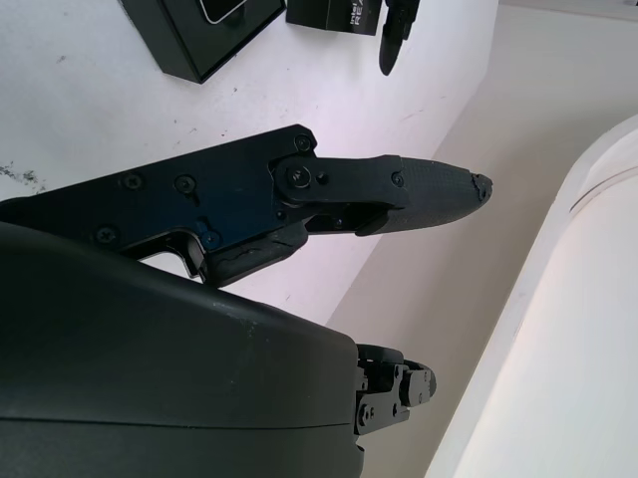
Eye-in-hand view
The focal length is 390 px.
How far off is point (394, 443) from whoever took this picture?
37.4 in
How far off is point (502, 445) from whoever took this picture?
32.6 in
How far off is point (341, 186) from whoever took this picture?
3.6 in
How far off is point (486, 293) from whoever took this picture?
41.7 in
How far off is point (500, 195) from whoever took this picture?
45.7 in
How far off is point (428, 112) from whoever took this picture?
28.2 in
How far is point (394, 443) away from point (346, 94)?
33.2 in
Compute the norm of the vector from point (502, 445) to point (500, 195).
26.6 in
